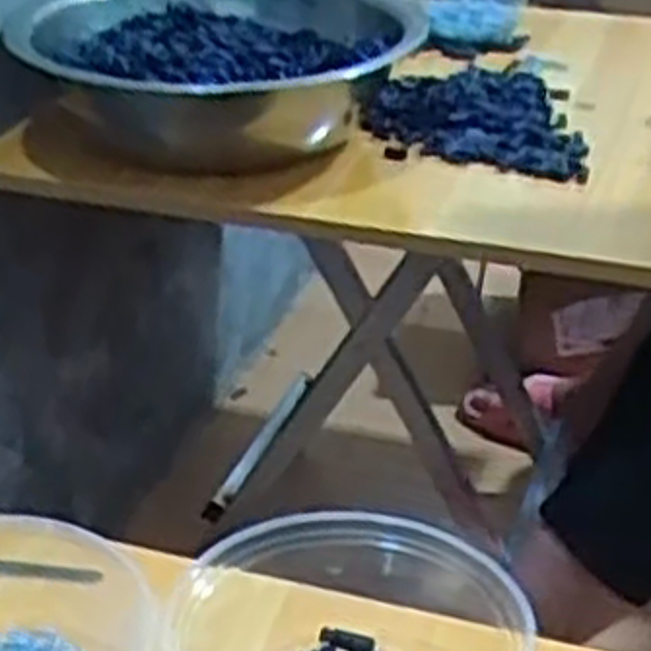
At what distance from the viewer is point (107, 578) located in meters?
0.562

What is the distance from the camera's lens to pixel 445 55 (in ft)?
4.021

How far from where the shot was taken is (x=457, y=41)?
1.249m

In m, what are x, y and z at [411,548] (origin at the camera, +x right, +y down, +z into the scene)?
(0.035, 0.091, 0.522)

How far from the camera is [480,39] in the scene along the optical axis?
1.248m

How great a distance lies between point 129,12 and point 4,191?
18.4 centimetres

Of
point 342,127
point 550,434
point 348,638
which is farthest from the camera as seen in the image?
point 550,434

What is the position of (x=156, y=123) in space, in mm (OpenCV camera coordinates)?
(-121, -143, 936)

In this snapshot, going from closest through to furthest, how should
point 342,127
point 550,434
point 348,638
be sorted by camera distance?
point 348,638 → point 342,127 → point 550,434

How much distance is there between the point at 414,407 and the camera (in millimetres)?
1244

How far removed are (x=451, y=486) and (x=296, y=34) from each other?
0.478 meters

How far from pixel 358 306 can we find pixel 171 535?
391 mm

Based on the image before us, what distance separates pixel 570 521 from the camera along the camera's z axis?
3.215 ft

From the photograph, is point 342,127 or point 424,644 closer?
point 424,644

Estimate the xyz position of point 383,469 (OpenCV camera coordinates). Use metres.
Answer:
(0.070, 0.174, 1.547)

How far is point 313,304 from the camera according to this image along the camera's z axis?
1.814 meters

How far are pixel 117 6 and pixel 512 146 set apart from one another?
336mm

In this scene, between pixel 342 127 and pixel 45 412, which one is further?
pixel 45 412

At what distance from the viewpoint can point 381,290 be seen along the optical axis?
114.5 centimetres

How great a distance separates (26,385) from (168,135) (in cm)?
31.2

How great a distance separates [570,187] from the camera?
998 millimetres

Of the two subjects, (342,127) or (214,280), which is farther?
(214,280)

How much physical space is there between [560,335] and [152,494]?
54.6 cm
